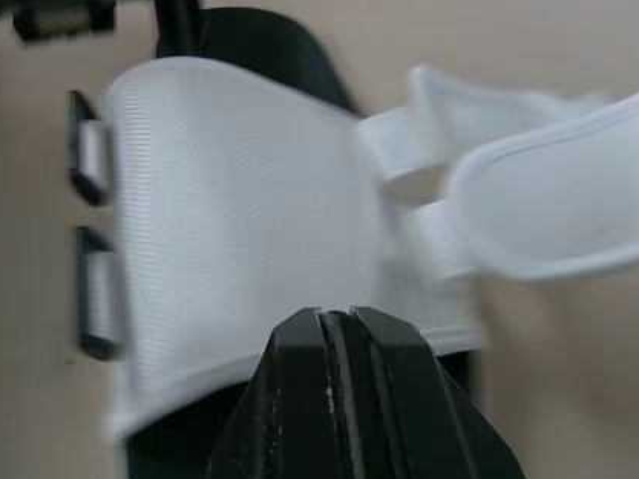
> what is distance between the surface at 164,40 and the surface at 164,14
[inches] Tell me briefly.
Between the surface at 164,40 and the surface at 164,14, the distance is 0.3 inches.
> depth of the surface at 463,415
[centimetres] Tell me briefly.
From where the picture was taken, the surface at 463,415 is about 6.8 centimetres away.
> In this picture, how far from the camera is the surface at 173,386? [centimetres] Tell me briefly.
In this image, the depth of the surface at 173,386 is roughly 12.3 centimetres.
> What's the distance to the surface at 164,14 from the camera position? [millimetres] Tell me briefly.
From where the picture was taken, the surface at 164,14 is about 215 millimetres away.
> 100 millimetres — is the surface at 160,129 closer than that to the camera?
No.
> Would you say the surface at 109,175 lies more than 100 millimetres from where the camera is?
Yes.
